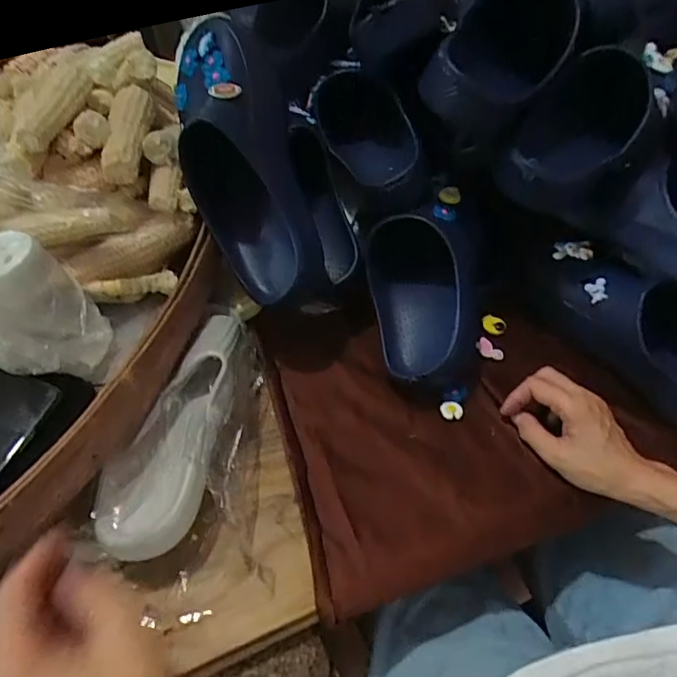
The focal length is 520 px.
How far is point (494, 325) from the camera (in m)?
0.57
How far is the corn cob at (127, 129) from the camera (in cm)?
52.2
